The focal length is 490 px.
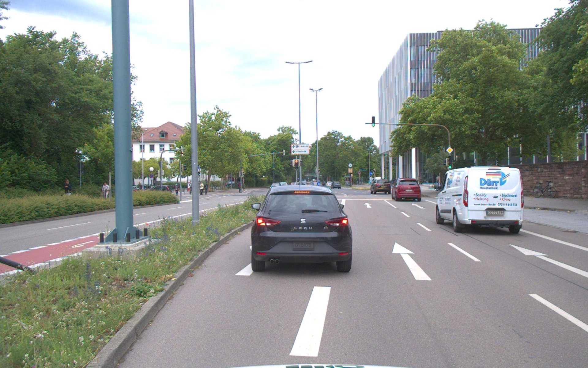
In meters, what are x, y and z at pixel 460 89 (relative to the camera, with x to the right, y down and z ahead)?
(14.84, -8.00, 45.38)

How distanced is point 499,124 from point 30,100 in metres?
37.6

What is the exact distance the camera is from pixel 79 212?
26.2 metres

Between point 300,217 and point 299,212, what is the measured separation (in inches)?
2.5

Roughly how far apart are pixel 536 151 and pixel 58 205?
4944 centimetres

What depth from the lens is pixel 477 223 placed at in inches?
567

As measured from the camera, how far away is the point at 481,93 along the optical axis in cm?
4424

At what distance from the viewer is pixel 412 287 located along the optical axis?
7438mm

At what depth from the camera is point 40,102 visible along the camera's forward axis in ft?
123

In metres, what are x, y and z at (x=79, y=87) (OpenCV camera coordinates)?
(-17.68, -7.14, 39.87)

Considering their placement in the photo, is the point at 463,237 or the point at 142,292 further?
the point at 463,237

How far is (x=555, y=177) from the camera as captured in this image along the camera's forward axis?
32.5m

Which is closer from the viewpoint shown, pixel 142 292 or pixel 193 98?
pixel 142 292

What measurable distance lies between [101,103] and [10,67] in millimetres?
6417

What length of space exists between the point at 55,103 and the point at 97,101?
417 centimetres

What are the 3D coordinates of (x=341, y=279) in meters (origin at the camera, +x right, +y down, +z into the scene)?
(0.69, 1.50, 7.96)

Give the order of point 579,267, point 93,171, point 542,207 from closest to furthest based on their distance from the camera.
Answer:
point 579,267
point 542,207
point 93,171

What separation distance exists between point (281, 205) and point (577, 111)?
77.5 feet

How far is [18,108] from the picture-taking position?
33.6 m

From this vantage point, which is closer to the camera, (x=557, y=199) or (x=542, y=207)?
(x=542, y=207)

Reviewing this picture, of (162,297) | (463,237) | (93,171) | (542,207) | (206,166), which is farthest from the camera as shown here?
(206,166)

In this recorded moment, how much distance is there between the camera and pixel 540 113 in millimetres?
27595

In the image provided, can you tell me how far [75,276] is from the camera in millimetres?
7018
